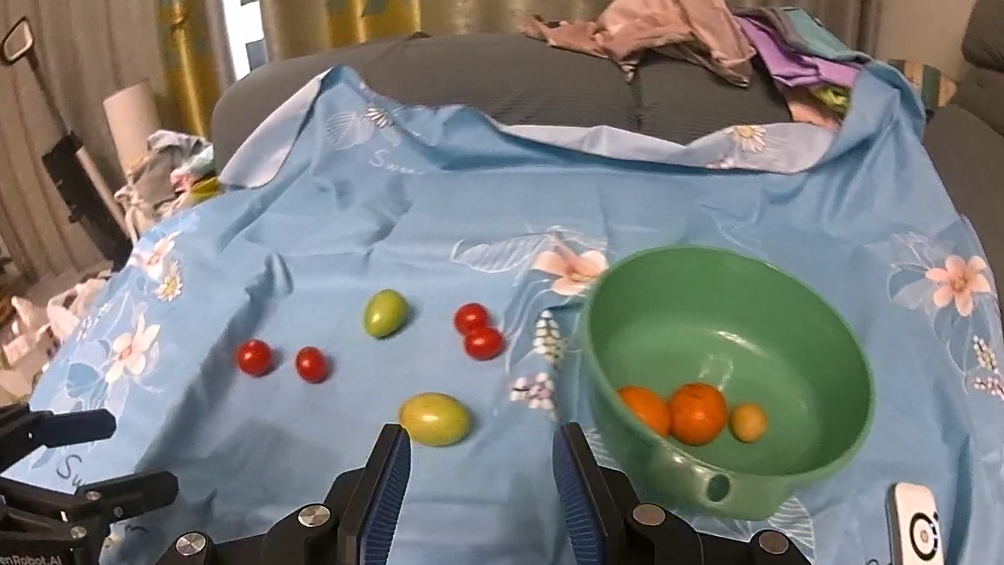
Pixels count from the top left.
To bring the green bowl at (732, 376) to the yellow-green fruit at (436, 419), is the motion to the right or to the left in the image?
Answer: Left.
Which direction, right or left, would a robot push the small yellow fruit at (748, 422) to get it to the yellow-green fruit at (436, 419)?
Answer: Left.
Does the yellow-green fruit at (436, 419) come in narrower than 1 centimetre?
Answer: No.
